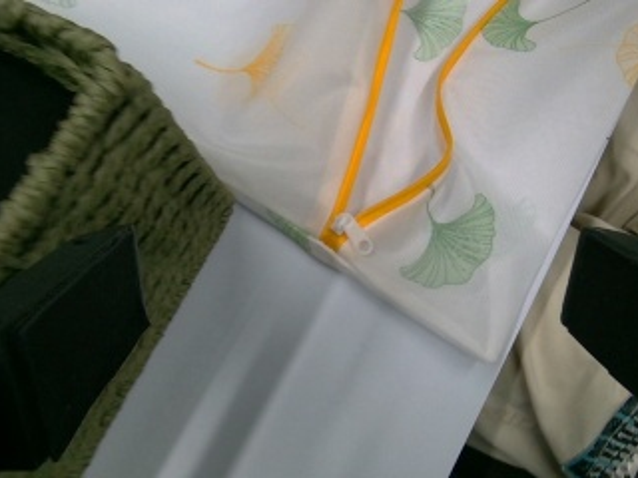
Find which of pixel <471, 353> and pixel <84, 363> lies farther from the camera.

pixel <471, 353>

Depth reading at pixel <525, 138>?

approx. 22.7 cm

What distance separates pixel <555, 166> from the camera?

approx. 22.4 cm

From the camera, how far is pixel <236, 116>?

approx. 22.9 cm

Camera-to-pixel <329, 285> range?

approx. 21.2 cm

